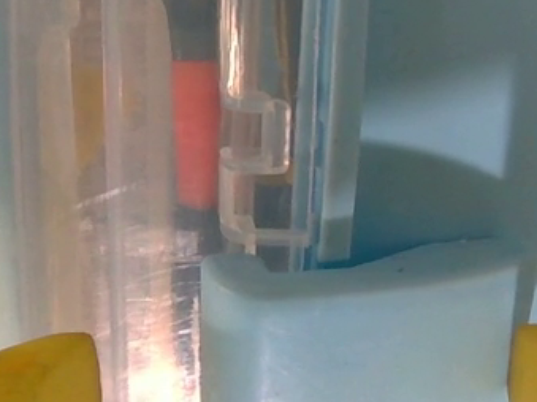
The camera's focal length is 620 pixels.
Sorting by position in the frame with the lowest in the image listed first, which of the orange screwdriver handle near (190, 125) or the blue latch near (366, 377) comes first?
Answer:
the blue latch
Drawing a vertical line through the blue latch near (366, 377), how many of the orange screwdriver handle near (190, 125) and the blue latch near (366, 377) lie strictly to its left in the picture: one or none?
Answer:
one
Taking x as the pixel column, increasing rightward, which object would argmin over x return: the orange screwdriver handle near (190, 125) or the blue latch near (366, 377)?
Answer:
the orange screwdriver handle
